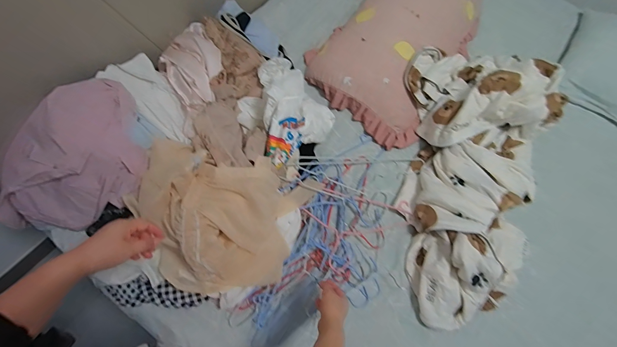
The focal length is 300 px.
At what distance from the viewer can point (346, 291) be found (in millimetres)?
782

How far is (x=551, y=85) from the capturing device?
0.82 meters

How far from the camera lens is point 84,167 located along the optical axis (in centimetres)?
69.8

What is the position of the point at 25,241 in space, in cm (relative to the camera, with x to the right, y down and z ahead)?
(-109.2, 26.1, 114.5)

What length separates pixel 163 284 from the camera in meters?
0.74

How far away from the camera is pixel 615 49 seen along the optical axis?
1.04 meters

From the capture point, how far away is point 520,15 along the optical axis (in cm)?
129.0

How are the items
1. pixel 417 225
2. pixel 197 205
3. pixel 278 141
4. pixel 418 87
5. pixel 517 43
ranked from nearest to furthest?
pixel 197 205
pixel 278 141
pixel 417 225
pixel 418 87
pixel 517 43

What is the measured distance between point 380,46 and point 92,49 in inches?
35.18

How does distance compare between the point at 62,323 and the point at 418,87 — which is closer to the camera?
the point at 418,87

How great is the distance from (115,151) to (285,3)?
0.80 meters

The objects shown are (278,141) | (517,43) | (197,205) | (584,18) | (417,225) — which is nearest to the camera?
(197,205)

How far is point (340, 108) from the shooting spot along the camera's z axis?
38.30 inches

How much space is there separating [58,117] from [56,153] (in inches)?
3.44

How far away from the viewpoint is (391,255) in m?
0.82

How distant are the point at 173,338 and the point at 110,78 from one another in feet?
2.27

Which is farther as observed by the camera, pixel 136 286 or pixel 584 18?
pixel 584 18

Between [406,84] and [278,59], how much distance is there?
1.297 ft

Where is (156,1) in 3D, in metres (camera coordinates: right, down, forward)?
(-0.534, -0.603, 1.039)

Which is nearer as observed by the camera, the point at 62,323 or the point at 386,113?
the point at 386,113

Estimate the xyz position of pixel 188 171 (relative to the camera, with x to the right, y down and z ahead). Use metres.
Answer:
(-0.255, -0.005, 0.629)

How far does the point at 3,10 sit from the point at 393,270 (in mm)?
1117

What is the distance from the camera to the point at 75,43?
2.841 ft
